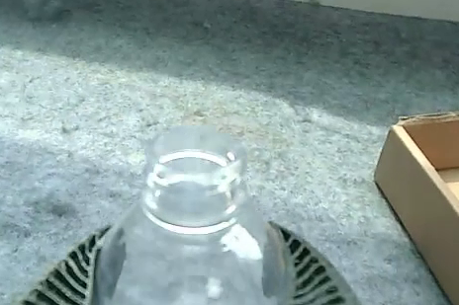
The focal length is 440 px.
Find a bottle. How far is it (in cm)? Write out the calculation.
Pixel: (193, 281)
Endpoints: (99, 256), (287, 256)
Size in the image = 287 - 99 = 188 px
Actual size: about 4.4 cm
Depth = focal length * actual size / size in the image = 440 * 4.4 / 188 = 10.3 cm
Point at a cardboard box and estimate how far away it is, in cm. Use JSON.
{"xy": [432, 151], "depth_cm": 25.8}
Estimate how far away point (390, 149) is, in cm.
24.4
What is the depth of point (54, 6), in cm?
41.0
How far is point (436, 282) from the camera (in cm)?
21.9
